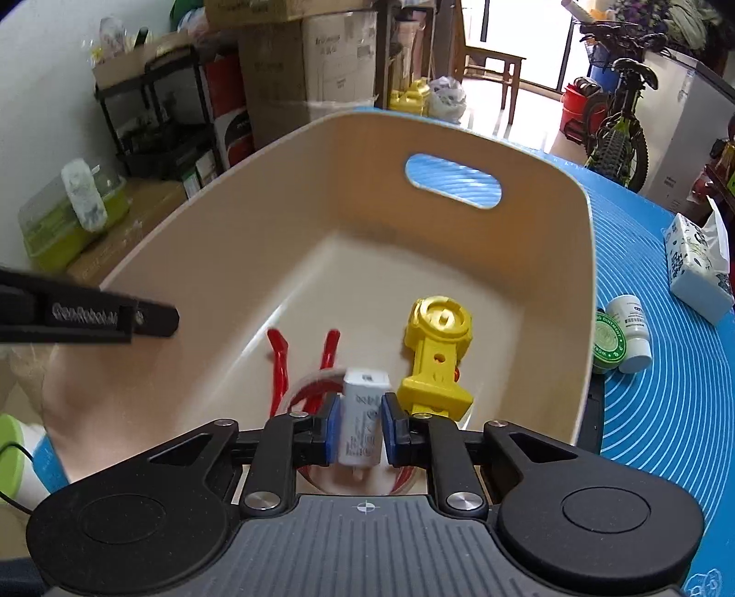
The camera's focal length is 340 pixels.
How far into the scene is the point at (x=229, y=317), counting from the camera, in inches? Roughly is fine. 9 inches.
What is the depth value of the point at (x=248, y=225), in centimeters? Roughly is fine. 21 centimeters.
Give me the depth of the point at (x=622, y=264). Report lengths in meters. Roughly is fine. 0.32 meters.
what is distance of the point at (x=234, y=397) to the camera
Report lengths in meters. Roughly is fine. 0.22 meters.
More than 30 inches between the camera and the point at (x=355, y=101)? Yes.
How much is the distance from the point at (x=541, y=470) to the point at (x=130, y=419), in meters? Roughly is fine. 0.20 meters.
